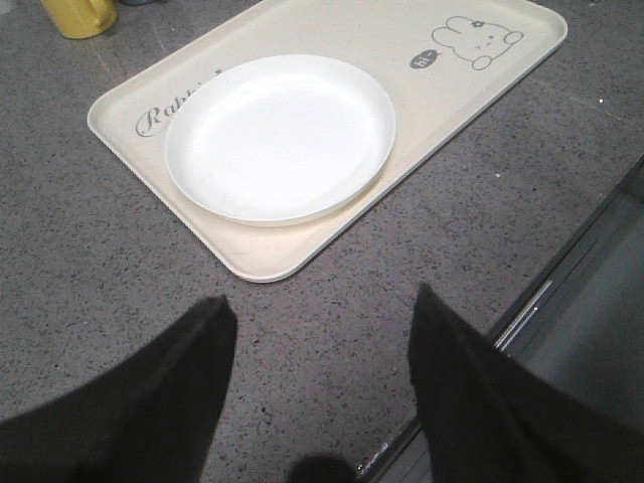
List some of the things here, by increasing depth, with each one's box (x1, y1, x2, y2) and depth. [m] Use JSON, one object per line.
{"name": "white plate", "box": [165, 54, 395, 225], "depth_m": 0.408}
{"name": "cream tray", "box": [88, 0, 567, 283], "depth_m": 0.444}

